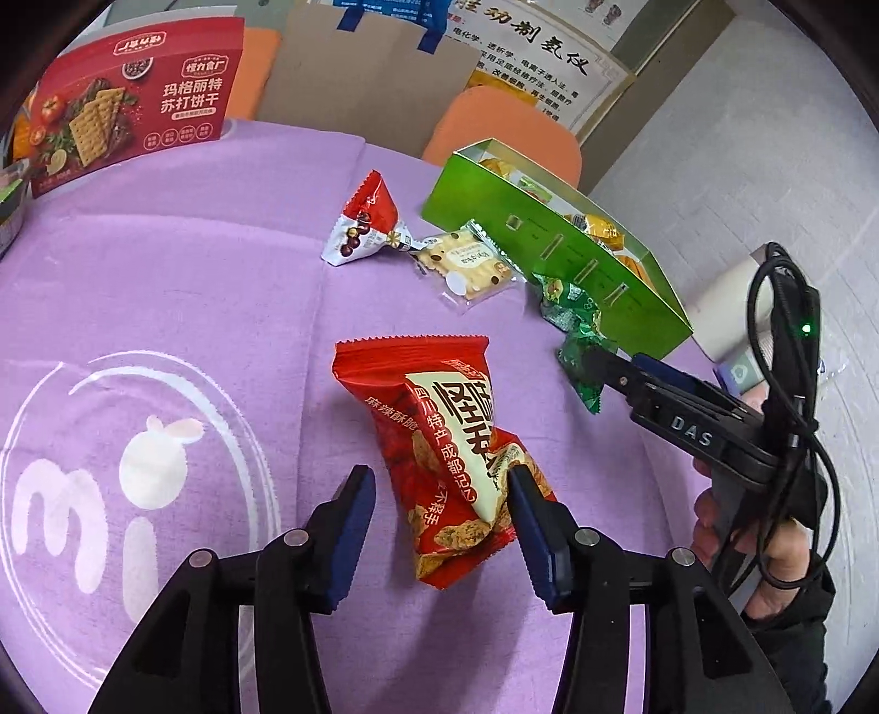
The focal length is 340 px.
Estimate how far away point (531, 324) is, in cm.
24.7
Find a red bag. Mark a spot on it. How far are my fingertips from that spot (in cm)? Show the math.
Where the fingertips would meet: pixel (440, 473), depth ≈ 13.1 cm
Red bag: pixel (439, 456), depth ≈ 10.5 cm
Ahead = object depth - fingertip depth = 10.5 - 13.1 = -2.6 cm
Right of the fingertips ≈ 0.0 cm
Down from the fingertips ≈ -1.2 cm
Total distance = sqrt(ahead^2 + right^2 + down^2) = sqrt((-2.6)^2 + 0.0^2 + (-1.2)^2) = 2.9 cm
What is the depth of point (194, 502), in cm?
9.3
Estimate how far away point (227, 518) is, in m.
0.10
